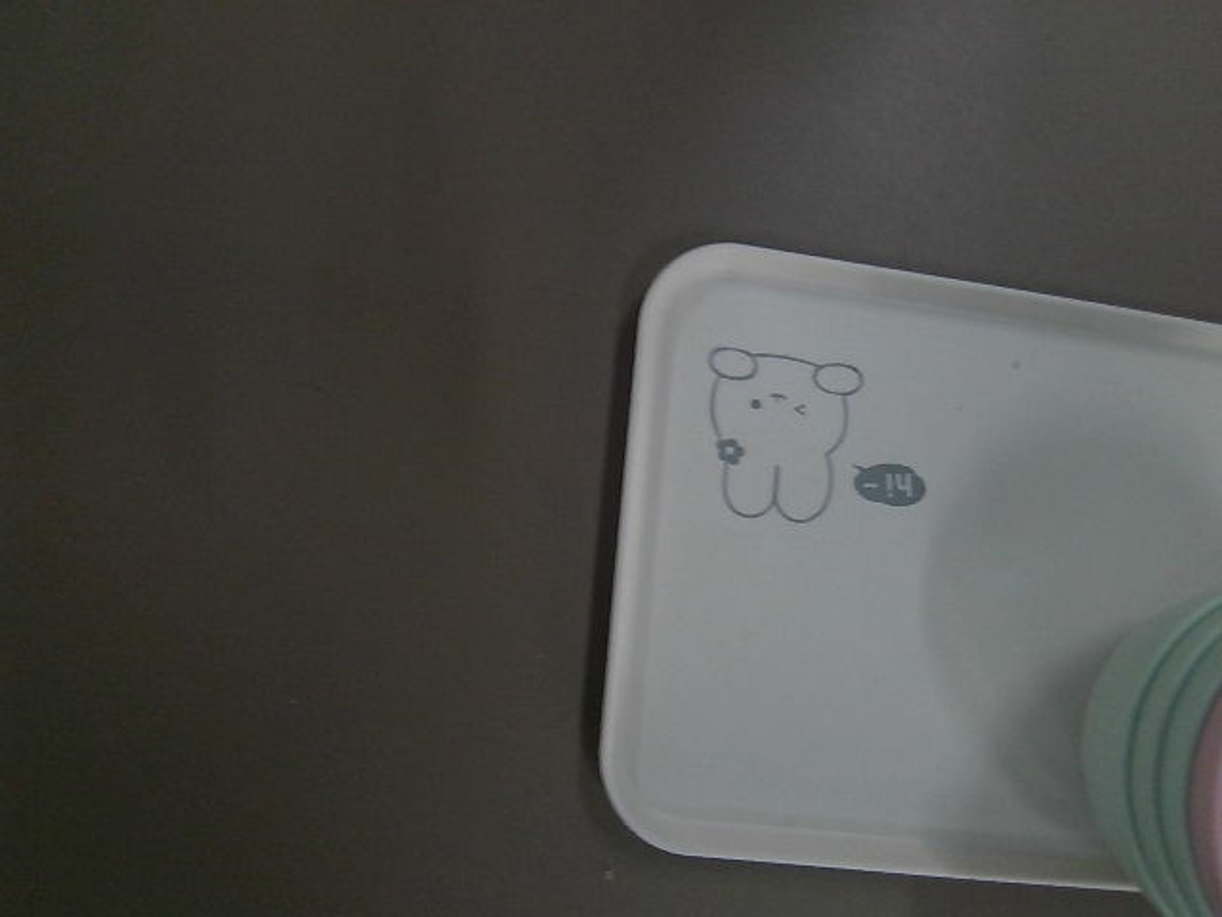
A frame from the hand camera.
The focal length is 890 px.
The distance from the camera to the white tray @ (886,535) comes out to thirty-four centimetres.
